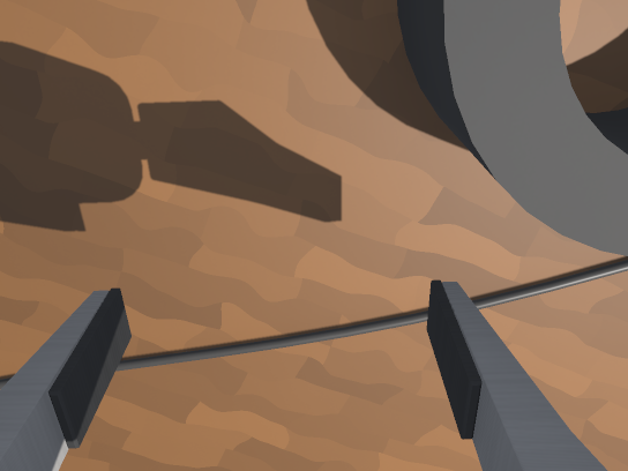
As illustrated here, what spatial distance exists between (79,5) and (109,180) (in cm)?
4.8

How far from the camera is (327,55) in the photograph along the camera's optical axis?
0.447ft

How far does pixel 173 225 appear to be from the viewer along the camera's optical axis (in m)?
0.159

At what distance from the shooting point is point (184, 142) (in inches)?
5.76

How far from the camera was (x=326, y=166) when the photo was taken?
151 mm

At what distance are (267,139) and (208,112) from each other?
0.018 metres

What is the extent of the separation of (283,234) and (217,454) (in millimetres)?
103

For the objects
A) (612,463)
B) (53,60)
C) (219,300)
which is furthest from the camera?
(612,463)

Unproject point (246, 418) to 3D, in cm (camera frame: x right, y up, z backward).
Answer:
(-2.6, -7.0, -19.9)

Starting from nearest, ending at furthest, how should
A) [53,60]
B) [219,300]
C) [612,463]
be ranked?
[53,60] → [219,300] → [612,463]

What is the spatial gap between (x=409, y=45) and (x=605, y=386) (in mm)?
151

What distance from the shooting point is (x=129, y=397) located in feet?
0.630

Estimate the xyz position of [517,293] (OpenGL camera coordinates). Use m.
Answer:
(0.067, -0.019, -0.171)

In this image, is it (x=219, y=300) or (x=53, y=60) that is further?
(x=219, y=300)

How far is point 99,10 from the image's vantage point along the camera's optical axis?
13.0 centimetres

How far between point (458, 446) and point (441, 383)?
0.035 m

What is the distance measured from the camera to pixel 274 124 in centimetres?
14.5

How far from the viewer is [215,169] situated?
0.150 m

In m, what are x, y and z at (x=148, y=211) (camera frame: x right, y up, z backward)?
(-0.050, 0.007, -0.156)

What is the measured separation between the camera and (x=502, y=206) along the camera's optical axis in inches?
6.24

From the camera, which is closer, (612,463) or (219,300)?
(219,300)

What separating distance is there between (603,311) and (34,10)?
19.6 centimetres
